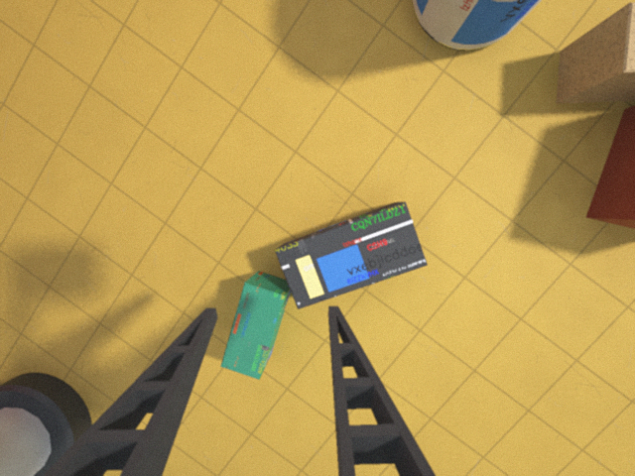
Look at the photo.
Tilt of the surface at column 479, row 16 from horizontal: 90 degrees
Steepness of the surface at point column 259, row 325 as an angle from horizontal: 0 degrees
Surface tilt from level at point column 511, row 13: 90 degrees
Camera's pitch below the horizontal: 82 degrees
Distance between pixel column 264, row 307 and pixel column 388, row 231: 9.1 cm
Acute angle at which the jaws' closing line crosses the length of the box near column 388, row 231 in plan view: 20 degrees
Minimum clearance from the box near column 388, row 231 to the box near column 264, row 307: 0.4 cm
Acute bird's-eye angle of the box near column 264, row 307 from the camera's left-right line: 73 degrees
